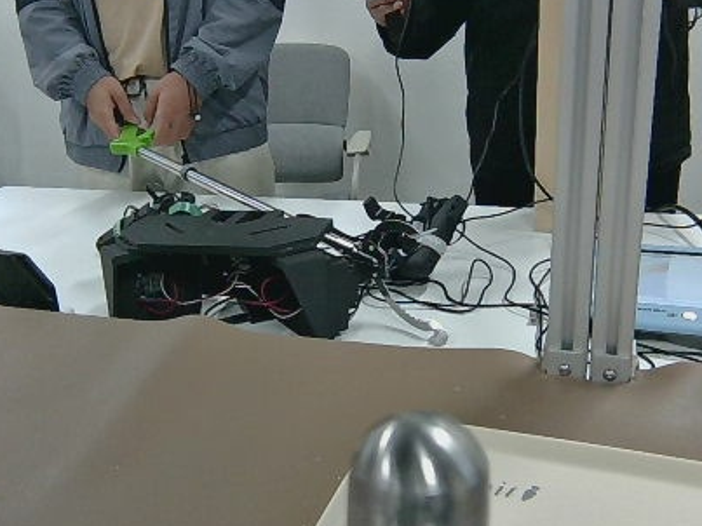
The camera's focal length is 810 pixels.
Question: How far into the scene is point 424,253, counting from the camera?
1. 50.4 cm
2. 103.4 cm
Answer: 2

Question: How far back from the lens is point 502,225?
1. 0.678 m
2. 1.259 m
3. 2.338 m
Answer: 2

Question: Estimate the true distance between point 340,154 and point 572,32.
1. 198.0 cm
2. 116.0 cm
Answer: 1

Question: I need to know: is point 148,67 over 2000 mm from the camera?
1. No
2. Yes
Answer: 1

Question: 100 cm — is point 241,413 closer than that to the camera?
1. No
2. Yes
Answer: 2

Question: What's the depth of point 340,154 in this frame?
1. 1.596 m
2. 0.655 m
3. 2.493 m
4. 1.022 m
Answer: 3

